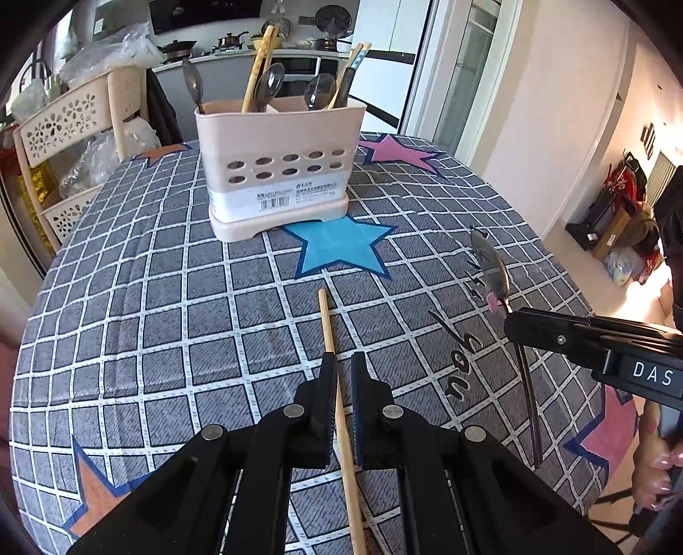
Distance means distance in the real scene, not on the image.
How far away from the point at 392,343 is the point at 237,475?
0.156 meters

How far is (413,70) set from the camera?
466mm

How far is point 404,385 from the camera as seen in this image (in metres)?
0.180

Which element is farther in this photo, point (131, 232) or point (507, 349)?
point (131, 232)

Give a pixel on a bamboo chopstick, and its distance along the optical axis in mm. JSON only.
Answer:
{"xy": [327, 320], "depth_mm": 202}

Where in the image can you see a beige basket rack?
(64,124)

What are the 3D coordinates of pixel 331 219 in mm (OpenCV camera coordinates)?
(-15, -83, 291)

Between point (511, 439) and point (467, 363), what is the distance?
7.8 cm

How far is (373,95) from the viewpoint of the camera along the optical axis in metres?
0.941

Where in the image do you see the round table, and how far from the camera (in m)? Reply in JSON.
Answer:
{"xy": [150, 299], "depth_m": 0.190}

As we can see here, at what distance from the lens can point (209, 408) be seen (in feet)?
0.483

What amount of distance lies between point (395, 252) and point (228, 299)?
0.171 m

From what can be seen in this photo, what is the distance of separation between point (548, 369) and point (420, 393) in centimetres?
15.3

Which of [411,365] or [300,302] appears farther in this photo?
[300,302]

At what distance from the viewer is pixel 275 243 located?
255 mm

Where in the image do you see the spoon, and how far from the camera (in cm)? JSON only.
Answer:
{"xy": [491, 261], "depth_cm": 15.7}

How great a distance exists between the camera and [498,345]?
8.39 inches

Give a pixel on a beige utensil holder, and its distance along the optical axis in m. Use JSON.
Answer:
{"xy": [278, 141], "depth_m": 0.190}

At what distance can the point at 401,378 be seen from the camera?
0.184 m

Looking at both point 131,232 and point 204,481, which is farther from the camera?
point 131,232

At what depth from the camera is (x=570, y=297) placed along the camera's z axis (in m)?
0.279

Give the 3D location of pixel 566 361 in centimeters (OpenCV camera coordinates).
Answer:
(24.9, 7.7, 21.0)
